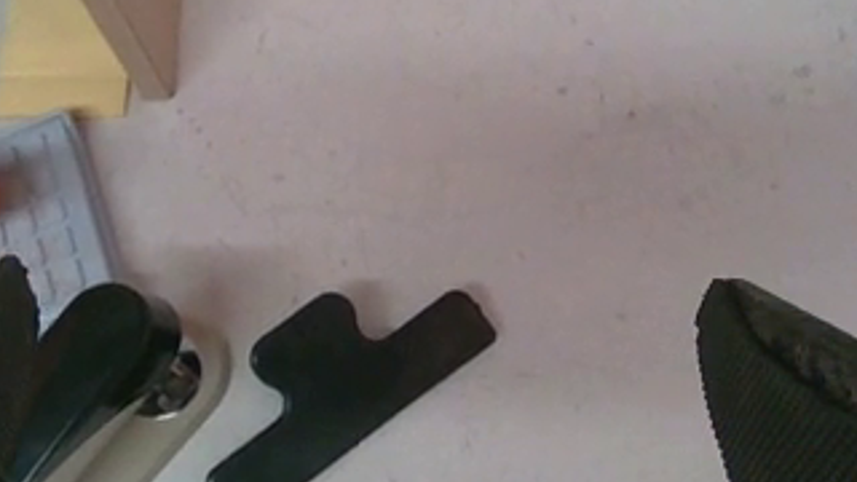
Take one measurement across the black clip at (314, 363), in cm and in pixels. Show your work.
Actual size ≈ 4.3 cm
Endpoints: (284, 323), (368, 434)
Size in the image = √((368 − 284)² + (434 − 323)²) = 139 px
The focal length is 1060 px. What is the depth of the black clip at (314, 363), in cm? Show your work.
Depth = focal length × actual size ÷ size in the image = 1060 × 4.3 ÷ 139 = 32.8 cm
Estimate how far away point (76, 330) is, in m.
0.29
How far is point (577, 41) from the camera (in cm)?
38.4
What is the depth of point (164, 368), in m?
0.30
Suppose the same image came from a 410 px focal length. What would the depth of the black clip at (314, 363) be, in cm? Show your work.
Depth = focal length × actual size ÷ size in the image = 410 × 4.3 ÷ 139 = 12.7 cm
